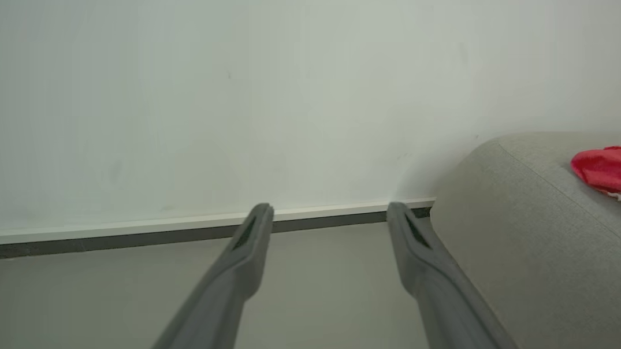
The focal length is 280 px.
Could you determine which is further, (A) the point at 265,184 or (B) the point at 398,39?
(A) the point at 265,184

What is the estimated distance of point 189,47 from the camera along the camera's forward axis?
41.6cm

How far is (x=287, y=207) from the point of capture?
2.094ft

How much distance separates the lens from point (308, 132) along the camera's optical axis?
0.540 metres

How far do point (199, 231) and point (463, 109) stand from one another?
628mm

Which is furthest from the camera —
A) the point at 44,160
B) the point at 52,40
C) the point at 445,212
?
the point at 445,212

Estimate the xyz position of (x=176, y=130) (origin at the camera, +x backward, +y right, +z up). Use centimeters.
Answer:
(-48.0, -22.2, 7.3)

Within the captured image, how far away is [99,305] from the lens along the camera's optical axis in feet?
1.604

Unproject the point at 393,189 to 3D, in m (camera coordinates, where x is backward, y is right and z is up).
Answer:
(-0.688, 0.205, -0.038)

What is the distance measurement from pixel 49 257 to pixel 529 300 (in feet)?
2.801

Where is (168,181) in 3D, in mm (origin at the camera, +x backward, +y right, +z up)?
(-531, -263, -14)

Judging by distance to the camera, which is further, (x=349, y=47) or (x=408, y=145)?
(x=408, y=145)

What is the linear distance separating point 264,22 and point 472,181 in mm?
436

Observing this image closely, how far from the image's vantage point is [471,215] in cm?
48.9

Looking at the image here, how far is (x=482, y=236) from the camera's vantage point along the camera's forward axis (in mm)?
463

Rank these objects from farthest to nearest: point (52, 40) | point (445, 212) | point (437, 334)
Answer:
point (445, 212)
point (52, 40)
point (437, 334)

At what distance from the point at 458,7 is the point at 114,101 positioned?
0.570 meters

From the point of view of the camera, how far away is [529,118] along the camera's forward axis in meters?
0.650

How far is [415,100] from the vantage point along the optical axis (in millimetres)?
553

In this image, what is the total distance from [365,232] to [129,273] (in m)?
0.523

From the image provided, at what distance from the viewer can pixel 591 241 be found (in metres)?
0.324

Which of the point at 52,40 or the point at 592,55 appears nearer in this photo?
the point at 52,40

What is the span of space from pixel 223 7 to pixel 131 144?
264mm
